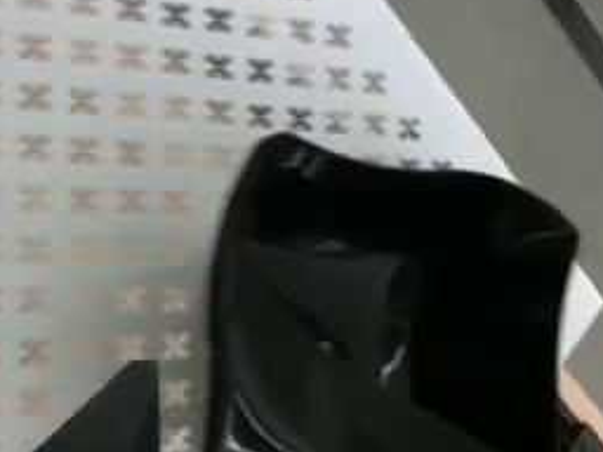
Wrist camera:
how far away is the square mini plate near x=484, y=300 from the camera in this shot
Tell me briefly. Roughly 183 millimeters.
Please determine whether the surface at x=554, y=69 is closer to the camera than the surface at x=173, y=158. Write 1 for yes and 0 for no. 0
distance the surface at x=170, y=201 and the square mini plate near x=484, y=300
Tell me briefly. Close to 76 millimeters.
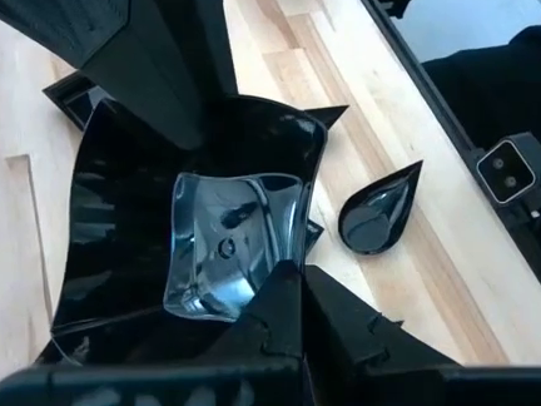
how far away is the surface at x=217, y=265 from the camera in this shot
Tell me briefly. Roughly 132 millimeters.
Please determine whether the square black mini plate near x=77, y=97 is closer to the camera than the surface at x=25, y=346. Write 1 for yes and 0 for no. 0
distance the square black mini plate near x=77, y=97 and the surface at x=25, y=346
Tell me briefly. Close to 202 millimeters.
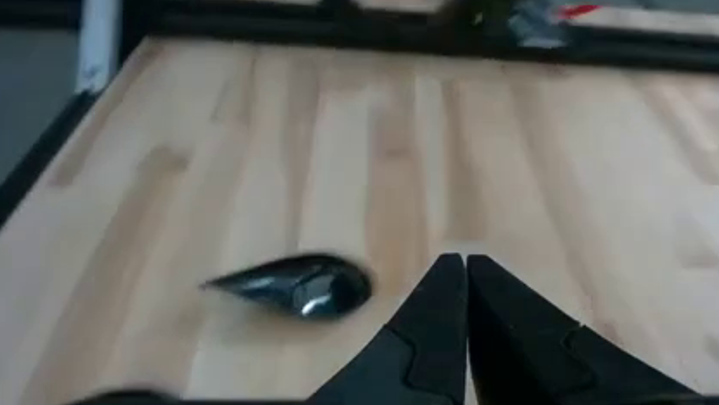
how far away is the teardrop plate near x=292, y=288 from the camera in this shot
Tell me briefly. Roughly 332 millimeters.
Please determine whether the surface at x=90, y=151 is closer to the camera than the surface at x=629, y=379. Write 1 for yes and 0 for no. 0
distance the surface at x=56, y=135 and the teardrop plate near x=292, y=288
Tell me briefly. Close to 252 millimeters.
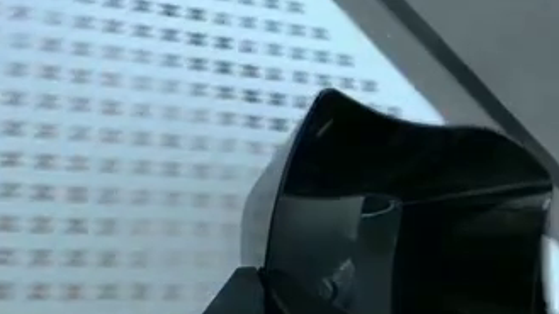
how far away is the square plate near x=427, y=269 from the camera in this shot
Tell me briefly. Roughly 151 millimeters.
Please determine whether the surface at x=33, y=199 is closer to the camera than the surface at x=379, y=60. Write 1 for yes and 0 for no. 1
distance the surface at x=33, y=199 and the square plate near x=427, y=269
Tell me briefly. Close to 128 millimeters.
